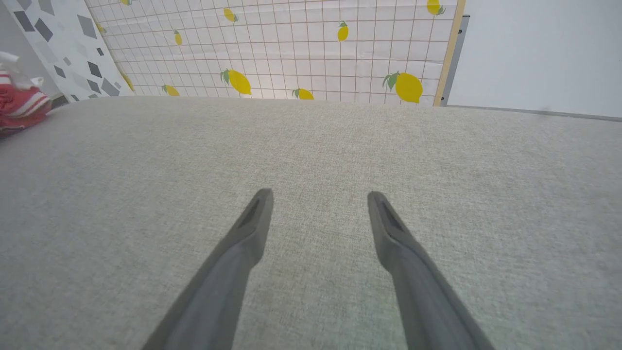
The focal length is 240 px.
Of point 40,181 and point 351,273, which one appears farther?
point 40,181

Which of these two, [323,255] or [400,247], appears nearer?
[400,247]

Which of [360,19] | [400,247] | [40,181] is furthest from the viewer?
[360,19]

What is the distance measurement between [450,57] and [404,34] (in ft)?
0.473

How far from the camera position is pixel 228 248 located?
0.249ft

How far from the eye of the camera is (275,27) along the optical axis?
730 millimetres

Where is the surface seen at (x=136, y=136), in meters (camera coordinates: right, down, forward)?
(-0.193, -0.041, 0.262)

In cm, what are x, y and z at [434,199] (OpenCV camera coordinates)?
(8.2, 1.7, 15.8)

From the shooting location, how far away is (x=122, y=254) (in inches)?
5.58

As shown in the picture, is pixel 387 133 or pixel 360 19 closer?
pixel 387 133

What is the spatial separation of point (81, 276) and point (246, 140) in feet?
0.504

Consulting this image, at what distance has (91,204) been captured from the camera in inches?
7.01

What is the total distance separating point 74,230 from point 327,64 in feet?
2.437

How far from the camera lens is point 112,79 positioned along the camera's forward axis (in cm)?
106.2

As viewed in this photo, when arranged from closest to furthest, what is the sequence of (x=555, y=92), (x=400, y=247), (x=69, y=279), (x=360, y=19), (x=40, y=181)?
(x=400, y=247)
(x=69, y=279)
(x=40, y=181)
(x=360, y=19)
(x=555, y=92)

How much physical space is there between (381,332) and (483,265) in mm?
64

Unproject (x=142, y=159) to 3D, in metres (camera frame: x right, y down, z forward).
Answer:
(-0.157, -0.013, 0.222)

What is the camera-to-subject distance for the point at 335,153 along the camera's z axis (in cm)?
20.6

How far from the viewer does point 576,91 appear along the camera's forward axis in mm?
752

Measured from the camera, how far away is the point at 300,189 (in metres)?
0.173

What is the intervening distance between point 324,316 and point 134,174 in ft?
0.643

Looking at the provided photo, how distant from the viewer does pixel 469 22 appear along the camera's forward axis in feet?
2.392

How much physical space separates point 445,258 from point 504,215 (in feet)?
0.177
